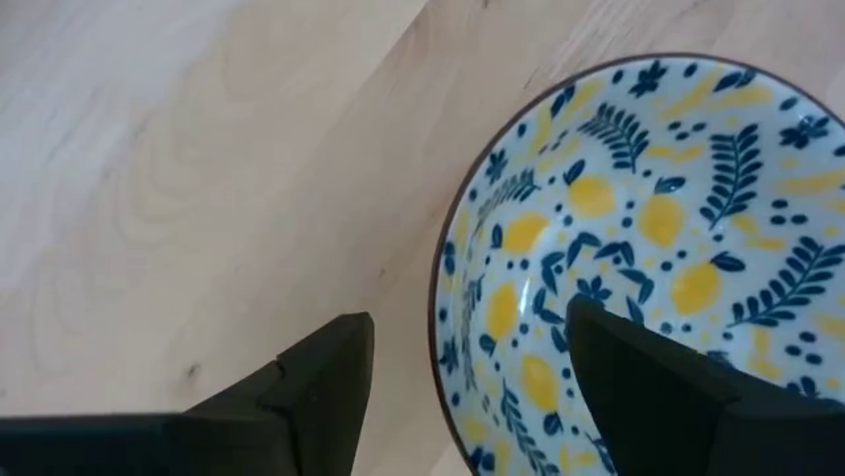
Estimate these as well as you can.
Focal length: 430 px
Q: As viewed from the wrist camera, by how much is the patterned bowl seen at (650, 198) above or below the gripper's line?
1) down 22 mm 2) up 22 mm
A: 2
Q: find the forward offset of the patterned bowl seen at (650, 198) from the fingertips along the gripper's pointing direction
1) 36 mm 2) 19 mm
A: 1
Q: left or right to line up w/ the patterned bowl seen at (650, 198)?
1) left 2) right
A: 2
